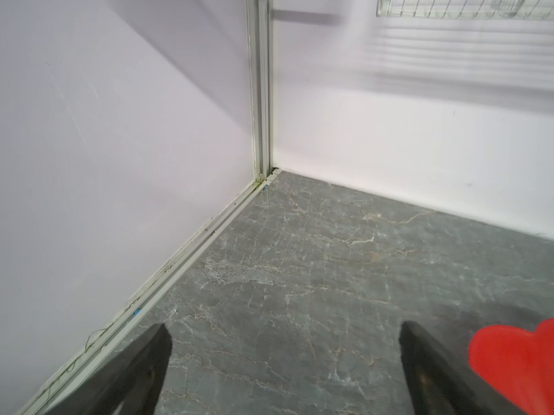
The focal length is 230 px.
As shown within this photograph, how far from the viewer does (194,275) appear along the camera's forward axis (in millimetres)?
305

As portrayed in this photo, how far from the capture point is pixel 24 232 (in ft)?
0.680

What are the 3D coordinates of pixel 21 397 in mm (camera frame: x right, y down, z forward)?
(-250, 174, 232)

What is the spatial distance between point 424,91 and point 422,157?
102mm

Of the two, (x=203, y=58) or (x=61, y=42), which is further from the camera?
(x=203, y=58)

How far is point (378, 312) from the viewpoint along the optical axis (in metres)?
0.269

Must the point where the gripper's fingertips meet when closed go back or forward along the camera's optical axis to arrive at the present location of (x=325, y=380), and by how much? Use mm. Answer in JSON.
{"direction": "forward", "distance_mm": 124}

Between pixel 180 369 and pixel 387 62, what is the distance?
18.61 inches

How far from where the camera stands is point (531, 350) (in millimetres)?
201

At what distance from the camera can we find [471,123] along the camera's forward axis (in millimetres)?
362

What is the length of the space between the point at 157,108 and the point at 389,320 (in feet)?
1.193

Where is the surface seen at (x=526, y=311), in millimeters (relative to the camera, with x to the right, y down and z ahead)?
(291, 114, 271)

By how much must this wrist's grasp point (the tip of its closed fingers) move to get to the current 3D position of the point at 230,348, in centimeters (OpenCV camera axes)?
(-4.7, 8.4, 14.4)

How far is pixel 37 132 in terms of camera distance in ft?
0.653

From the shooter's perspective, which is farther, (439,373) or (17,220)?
(17,220)

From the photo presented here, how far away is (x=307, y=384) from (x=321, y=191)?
308 millimetres

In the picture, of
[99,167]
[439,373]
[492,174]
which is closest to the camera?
[439,373]

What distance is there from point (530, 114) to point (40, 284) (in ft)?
2.068

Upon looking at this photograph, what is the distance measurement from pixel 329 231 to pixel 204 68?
0.980ft

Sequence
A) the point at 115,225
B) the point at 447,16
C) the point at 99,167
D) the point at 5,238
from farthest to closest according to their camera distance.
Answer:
the point at 447,16
the point at 115,225
the point at 99,167
the point at 5,238

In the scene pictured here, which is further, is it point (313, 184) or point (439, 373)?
point (313, 184)

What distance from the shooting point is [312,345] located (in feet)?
0.793

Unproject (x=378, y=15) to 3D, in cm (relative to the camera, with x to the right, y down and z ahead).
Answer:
(14.8, -26.2, 33.6)

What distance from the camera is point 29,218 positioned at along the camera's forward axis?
0.208 meters

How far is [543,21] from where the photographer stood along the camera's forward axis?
288 mm

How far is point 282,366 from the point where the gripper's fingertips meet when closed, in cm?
16.2

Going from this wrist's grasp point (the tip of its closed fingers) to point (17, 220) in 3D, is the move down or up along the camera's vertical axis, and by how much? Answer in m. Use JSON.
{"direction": "up", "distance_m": 0.040}
